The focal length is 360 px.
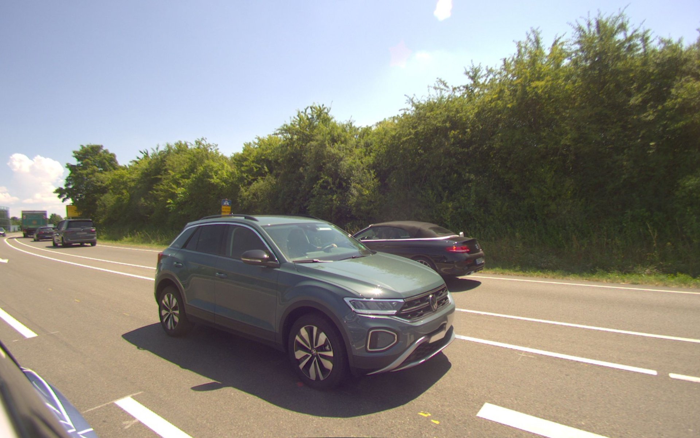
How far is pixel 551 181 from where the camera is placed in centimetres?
1235

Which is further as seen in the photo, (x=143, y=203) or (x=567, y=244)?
(x=143, y=203)

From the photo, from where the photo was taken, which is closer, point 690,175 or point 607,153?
point 690,175

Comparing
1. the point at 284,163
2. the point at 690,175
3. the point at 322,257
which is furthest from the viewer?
the point at 284,163

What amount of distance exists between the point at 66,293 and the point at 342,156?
12633 millimetres

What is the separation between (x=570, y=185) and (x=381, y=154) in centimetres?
793

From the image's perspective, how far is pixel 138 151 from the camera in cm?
4937

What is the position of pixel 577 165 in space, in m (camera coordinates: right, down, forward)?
(8.64, -1.87, 13.49)

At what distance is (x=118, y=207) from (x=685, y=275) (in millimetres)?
45433

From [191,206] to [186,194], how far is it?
43.5 inches

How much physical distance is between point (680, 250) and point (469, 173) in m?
6.39

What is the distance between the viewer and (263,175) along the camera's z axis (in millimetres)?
24683

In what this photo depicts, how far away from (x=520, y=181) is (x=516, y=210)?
1172 millimetres

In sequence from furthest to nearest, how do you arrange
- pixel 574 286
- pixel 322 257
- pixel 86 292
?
pixel 86 292 → pixel 574 286 → pixel 322 257

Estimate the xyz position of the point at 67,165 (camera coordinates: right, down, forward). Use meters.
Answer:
(-37.62, -6.95, 49.46)

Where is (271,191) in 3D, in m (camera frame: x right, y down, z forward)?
(-4.41, -1.54, 21.83)

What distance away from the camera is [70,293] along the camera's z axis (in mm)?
7958

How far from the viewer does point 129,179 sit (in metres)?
39.8

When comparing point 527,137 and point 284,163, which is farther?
point 284,163

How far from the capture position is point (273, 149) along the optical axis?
2462cm

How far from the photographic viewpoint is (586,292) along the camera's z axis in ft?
22.9

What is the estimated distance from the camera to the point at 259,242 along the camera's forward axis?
18.7ft

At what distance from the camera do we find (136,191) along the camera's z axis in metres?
36.0
